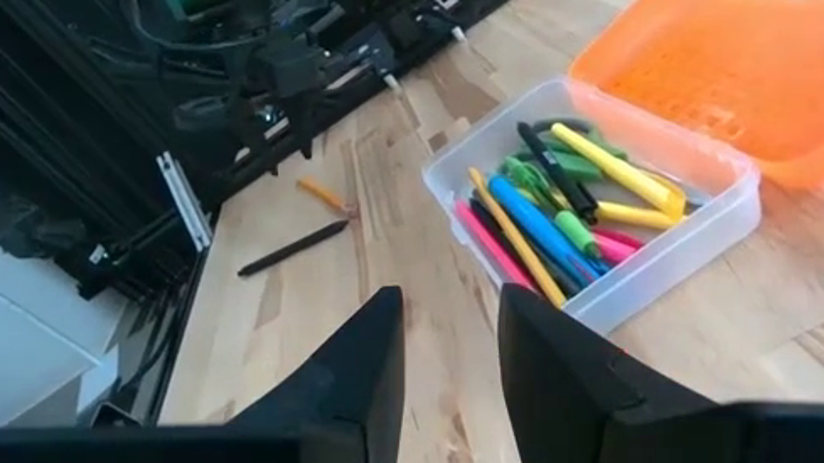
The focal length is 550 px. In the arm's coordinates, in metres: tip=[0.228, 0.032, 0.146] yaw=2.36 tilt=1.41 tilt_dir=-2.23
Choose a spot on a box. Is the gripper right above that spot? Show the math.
Box: at (676, 152)
Going straight down, the gripper lands: below the picture
Error right in the picture ≈ 0.083 m
Error up in the picture ≈ 0.193 m
Picture right, in the arm's axes = (cos(yaw), sin(yaw)) = (cos(2.36), sin(2.36)) = (-0.710, 0.704)
Picture up, in the arm's axes = (-sin(yaw), cos(yaw)) = (-0.704, -0.710)
Move = error right × picture right + error up × picture up = 0.083 × (-0.710, 0.704) + 0.193 × (-0.704, -0.710) = (-0.195, -0.079) m
Target = tip + move = (0.228, 0.032) + (-0.195, -0.079) = (0.033, -0.047) m
Distance to move = √((-0.195)² + (-0.079)²) = 0.210 m
Lined up (within 0.02 m)? 0.210 ≥ 0.02, so no
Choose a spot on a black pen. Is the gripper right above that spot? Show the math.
Black pen: at (582, 202)
Going straight down, the gripper lands: below the picture
Error right in the picture ≈ 0.025 m
Error up in the picture ≈ 0.195 m
Picture right, in the arm's axes = (cos(yaw), sin(yaw)) = (cos(2.36), sin(2.36)) = (-0.710, 0.704)
Picture up, in the arm's axes = (-sin(yaw), cos(yaw)) = (-0.704, -0.710)
Move = error right × picture right + error up × picture up = 0.025 × (-0.710, 0.704) + 0.195 × (-0.704, -0.710) = (-0.155, -0.121) m
Target = tip + move = (0.228, 0.032) + (-0.155, -0.121) = (0.073, -0.089) m
Distance to move = √((-0.155)² + (-0.121)²) = 0.197 m
Lined up (within 0.02 m)? 0.197 ≥ 0.02, so no
